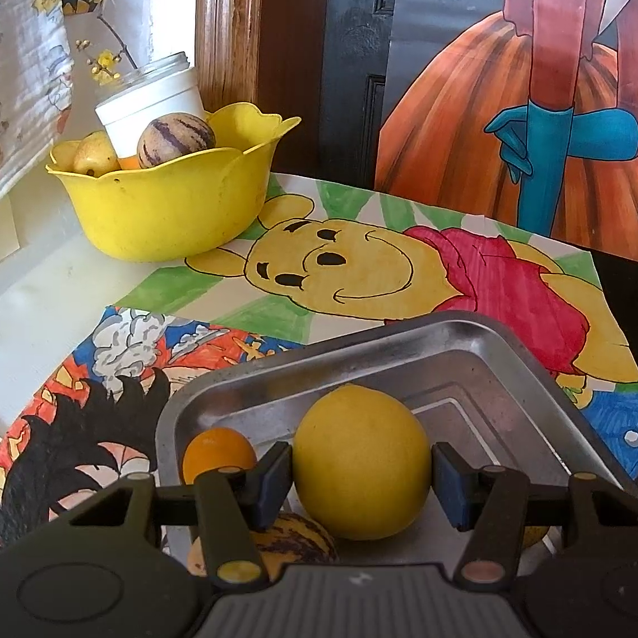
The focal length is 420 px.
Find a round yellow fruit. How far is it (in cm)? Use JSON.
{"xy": [361, 463], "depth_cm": 13.4}
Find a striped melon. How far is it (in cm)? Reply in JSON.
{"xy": [296, 542], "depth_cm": 12.2}
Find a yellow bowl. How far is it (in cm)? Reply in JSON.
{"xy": [173, 208], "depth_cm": 25.9}
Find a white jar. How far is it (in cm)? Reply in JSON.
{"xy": [156, 105], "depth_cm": 23.0}
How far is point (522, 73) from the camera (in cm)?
47.9
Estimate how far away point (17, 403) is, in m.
0.192
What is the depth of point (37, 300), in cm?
26.4
